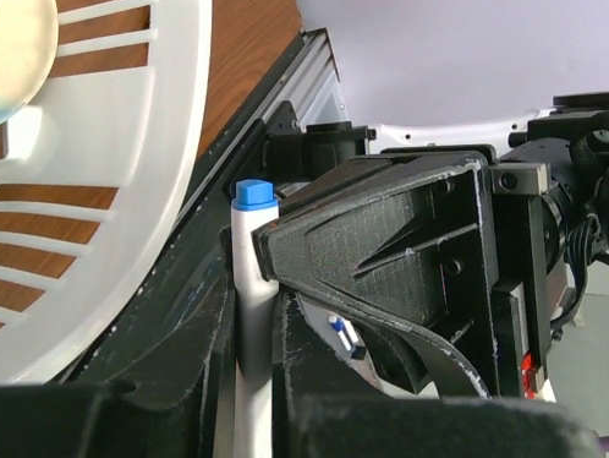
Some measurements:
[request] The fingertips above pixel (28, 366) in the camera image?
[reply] Yes.
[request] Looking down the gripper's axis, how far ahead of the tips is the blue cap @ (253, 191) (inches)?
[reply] 0.2 inches.
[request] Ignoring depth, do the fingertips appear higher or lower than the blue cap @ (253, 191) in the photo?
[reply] Lower.
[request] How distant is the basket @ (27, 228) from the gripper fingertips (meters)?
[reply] 0.169 meters.
